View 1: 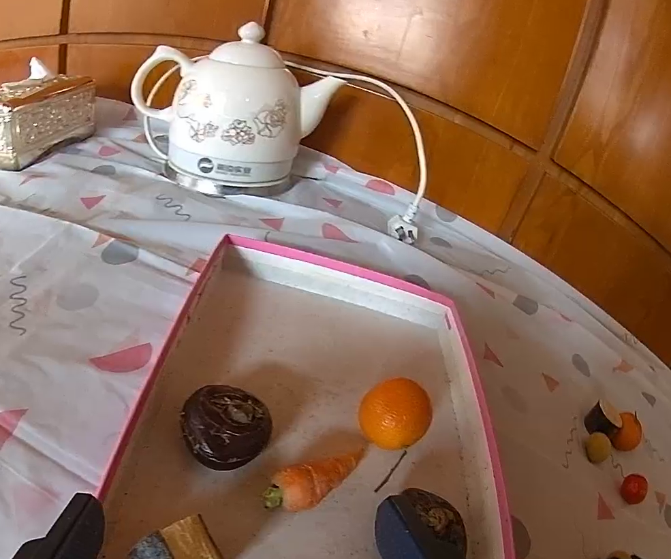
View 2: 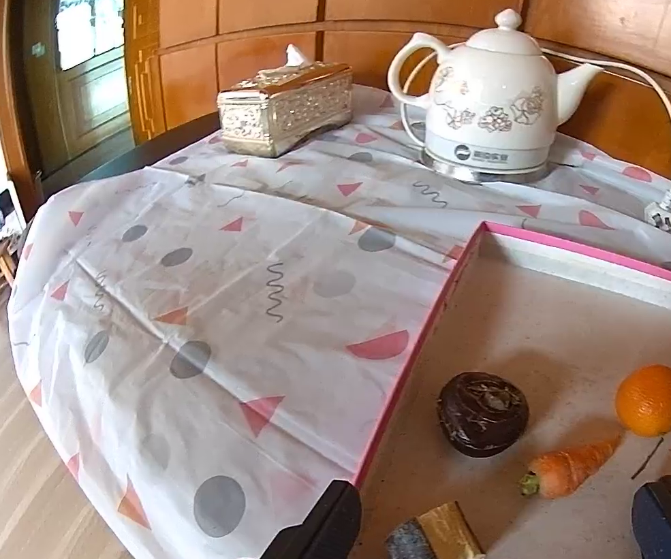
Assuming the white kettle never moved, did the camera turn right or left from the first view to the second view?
left
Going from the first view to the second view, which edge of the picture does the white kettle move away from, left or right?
left
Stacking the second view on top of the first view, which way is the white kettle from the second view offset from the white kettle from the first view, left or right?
right
